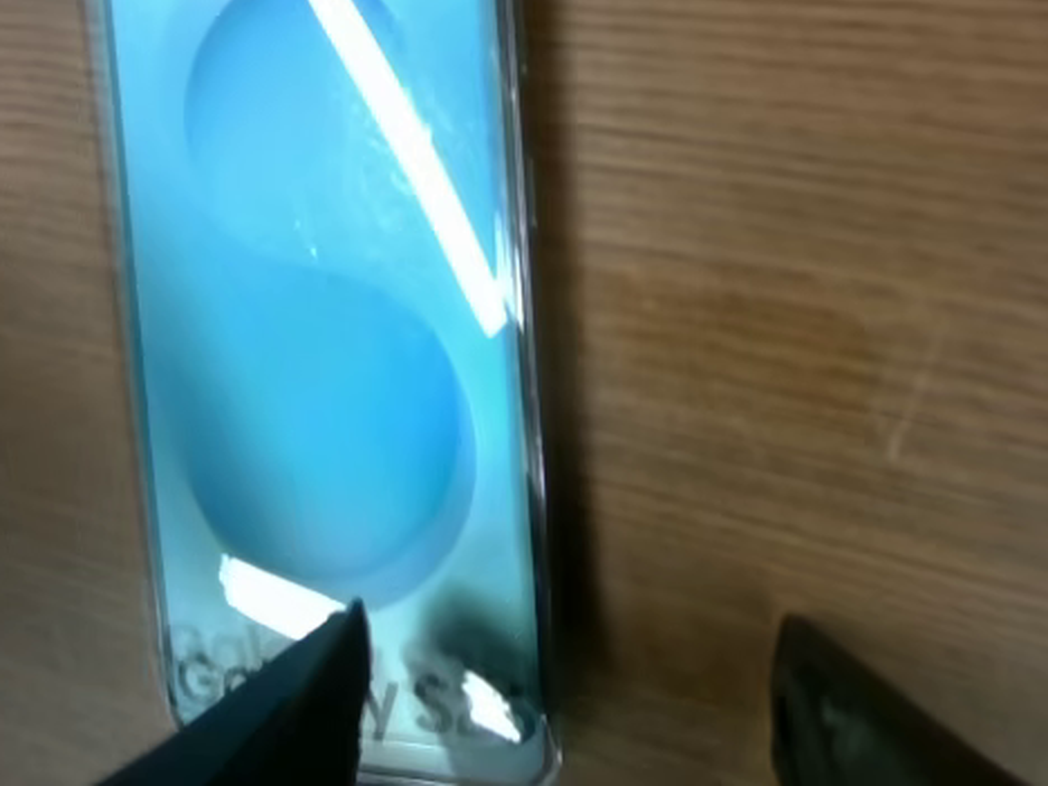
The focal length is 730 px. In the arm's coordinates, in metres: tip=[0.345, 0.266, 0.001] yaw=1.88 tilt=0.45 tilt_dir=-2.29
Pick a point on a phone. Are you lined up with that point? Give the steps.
Phone: at (312, 95)
Where the gripper would land: (591, 612)
Offset right in the image: about -0.040 m
Offset up in the image: about 0.075 m
Image right, in the arm's axes = (cos(yaw), sin(yaw)) = (cos(1.88), sin(1.88)) = (-0.304, 0.953)
Image up, in the arm's axes = (-sin(yaw), cos(yaw)) = (-0.953, -0.304)
Move = offset right * image right + offset up * image up = -0.040 * (-0.304, 0.953) + 0.075 * (-0.953, -0.304) = (-0.059, -0.061) m
New position = tip + move = (0.345, 0.266) + (-0.059, -0.061) = (0.286, 0.205) m
Length of the move = sqrt((-0.059)^2 + (-0.061)^2) = 0.085 m
Lined up (within 0.02 m)? 0.085 >= 0.02, so no
